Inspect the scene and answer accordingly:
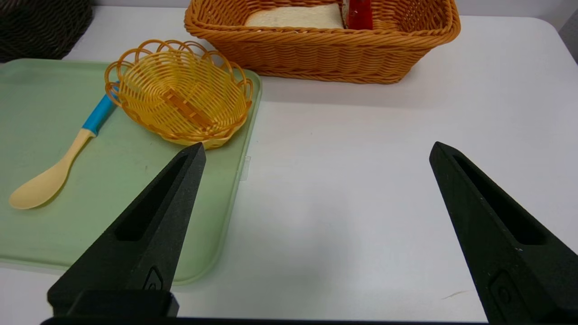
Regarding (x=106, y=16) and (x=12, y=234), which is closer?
(x=12, y=234)

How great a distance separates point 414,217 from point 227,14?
0.34 metres

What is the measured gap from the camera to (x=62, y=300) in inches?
2.36

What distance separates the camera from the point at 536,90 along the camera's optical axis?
36.1 centimetres

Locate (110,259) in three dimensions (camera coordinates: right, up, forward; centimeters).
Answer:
(-4.2, -2.2, 6.8)

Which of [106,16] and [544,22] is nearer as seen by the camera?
[544,22]

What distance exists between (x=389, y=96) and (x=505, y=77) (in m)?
0.16

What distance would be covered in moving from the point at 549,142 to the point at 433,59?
0.558ft

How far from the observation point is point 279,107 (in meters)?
0.36

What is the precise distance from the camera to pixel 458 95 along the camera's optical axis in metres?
0.36

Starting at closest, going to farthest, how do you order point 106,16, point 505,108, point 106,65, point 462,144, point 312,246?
point 312,246
point 462,144
point 505,108
point 106,65
point 106,16

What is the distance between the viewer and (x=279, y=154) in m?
0.32

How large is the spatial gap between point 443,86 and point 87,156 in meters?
0.43

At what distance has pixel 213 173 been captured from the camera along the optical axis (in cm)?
30.8

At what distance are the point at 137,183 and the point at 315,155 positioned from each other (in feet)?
0.62

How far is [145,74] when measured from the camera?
353mm

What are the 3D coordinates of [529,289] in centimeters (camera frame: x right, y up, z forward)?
(5.6, -2.9, 6.8)

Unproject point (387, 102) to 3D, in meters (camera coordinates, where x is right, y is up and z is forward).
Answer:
(0.117, 0.078, 0.358)

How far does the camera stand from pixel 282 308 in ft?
0.77

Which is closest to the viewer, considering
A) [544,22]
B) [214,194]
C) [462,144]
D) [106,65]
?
[214,194]

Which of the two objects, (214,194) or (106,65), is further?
(106,65)

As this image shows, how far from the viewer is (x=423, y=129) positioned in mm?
332

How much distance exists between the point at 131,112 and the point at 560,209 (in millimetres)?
424
